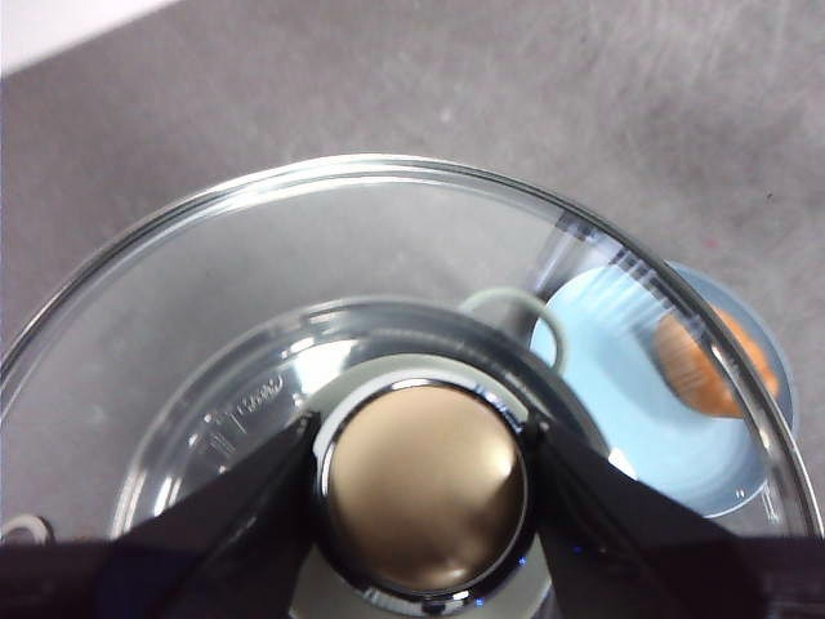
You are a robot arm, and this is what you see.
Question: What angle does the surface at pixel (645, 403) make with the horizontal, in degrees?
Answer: 1

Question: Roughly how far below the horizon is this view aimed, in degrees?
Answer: 65

